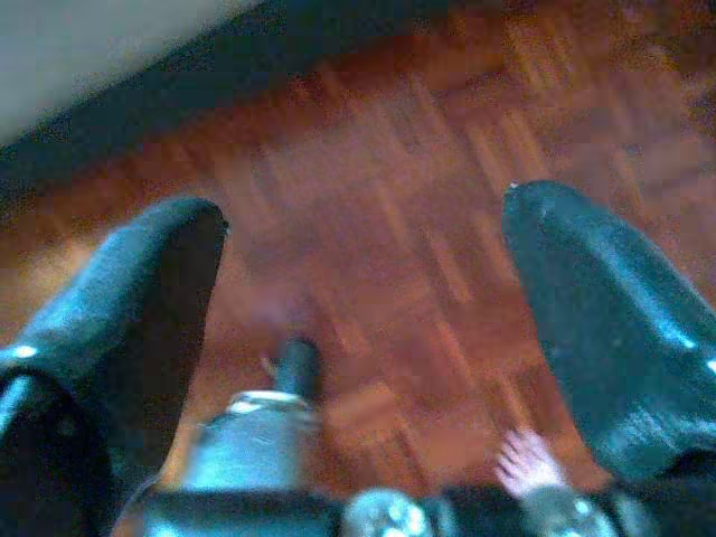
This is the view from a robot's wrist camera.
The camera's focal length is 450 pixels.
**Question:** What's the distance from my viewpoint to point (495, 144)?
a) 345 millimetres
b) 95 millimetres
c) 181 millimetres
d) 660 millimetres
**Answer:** d)

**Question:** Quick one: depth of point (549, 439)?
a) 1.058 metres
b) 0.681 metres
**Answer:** b)

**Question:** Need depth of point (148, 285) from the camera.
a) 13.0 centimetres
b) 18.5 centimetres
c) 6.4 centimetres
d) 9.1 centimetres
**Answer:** c)

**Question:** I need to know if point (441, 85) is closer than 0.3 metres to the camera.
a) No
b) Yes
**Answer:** a)

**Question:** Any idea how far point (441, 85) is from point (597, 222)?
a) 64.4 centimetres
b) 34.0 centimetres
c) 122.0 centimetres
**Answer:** a)

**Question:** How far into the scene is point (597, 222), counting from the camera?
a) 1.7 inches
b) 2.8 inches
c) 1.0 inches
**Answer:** b)

